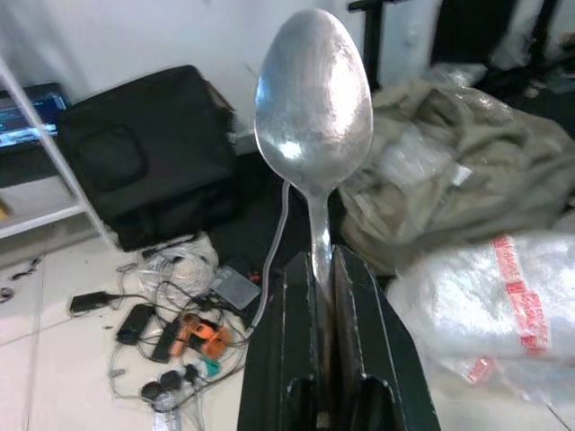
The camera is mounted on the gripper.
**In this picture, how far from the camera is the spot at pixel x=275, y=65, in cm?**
12.4 cm

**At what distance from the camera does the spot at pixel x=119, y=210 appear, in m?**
1.081 m

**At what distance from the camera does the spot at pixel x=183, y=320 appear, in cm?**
99.9 cm

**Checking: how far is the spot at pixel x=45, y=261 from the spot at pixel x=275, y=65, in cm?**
139.3 cm

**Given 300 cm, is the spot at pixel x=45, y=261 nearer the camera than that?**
yes

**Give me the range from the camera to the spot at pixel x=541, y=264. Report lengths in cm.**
75.3 cm

